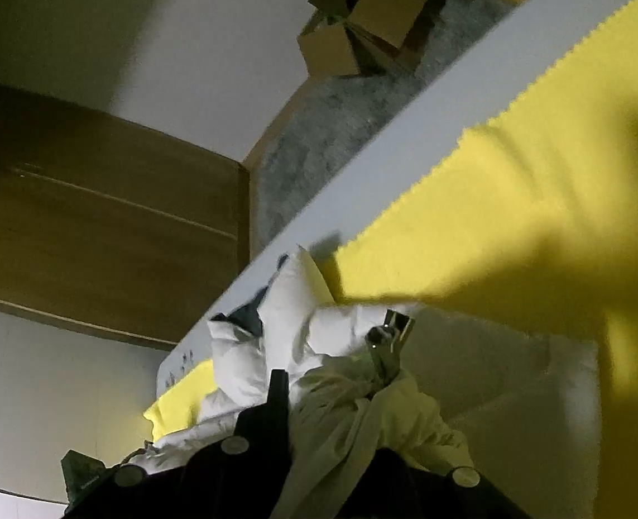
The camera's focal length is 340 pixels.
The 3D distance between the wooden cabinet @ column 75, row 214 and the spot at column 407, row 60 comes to 122.9 centimetres.
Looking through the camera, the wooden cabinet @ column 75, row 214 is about 102.0 centimetres away.
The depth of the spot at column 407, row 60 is 88.9 centimetres.
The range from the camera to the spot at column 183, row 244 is 127.5 centimetres.
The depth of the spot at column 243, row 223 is 155.6 centimetres.
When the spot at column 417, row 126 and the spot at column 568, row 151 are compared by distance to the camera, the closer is the spot at column 568, row 151.
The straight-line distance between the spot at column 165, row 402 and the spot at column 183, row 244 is 71.0 centimetres.
